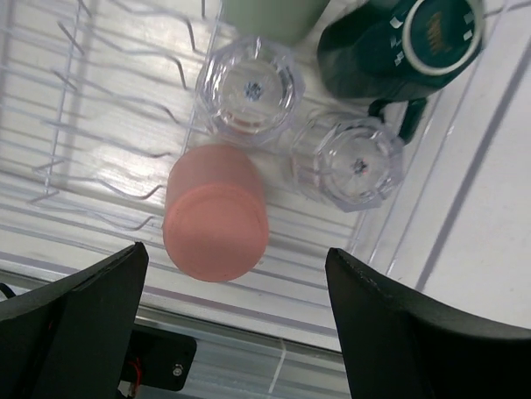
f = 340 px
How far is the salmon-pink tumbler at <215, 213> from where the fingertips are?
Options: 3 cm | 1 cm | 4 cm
4 cm
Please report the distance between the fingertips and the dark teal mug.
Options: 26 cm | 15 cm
15 cm
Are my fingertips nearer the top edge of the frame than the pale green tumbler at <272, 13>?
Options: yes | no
no
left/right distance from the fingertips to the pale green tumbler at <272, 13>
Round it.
right: 2 cm
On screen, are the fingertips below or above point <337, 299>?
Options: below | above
above
